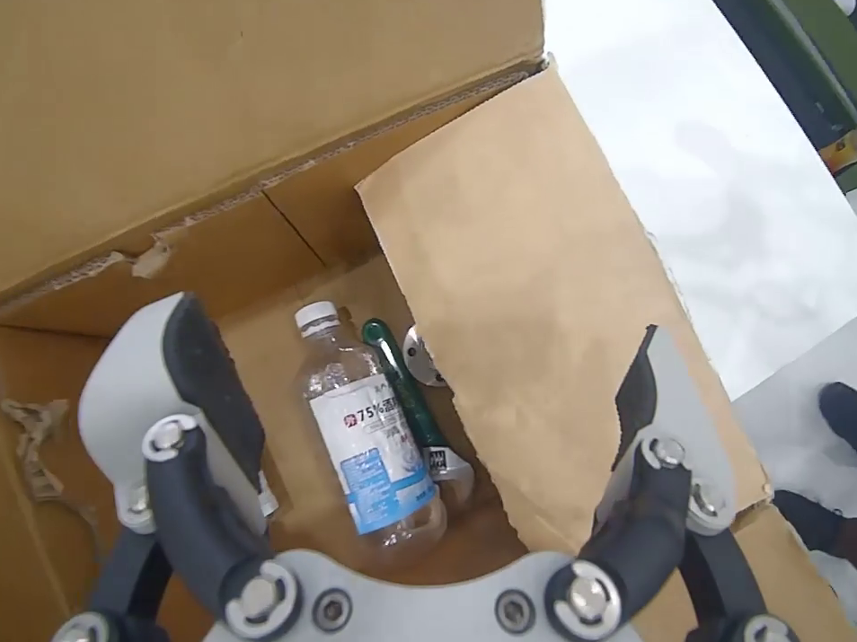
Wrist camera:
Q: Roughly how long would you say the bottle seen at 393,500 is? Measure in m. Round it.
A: Approximately 0.19 m.
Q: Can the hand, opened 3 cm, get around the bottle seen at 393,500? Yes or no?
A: no
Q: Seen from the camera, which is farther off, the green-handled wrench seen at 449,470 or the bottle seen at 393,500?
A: The green-handled wrench, I'd say.
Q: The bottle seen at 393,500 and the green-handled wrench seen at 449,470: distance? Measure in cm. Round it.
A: About 6 cm.
